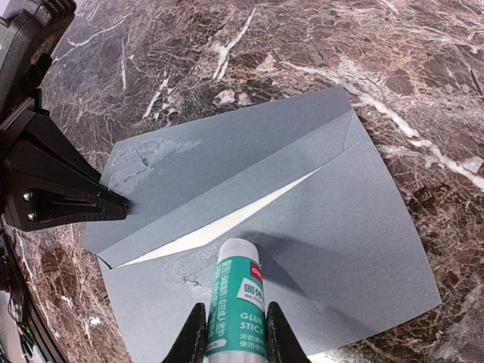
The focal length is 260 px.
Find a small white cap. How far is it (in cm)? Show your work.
Location: (234, 247)
Edge pixels: (219, 250), (257, 251)
Size in the image = √((257 - 219)² + (251 - 250)²) = 38 px
Actual size ≈ 1.9 cm
Distance from the camera = focal length × actual size / size in the image = 260 × 1.9 / 38 = 13.0 cm
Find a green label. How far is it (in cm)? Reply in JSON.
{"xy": [236, 318], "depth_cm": 8.2}
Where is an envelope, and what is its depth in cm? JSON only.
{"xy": [288, 175], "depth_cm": 13.8}
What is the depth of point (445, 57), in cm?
10.4
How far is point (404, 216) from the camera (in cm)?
10.7
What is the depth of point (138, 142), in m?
0.124
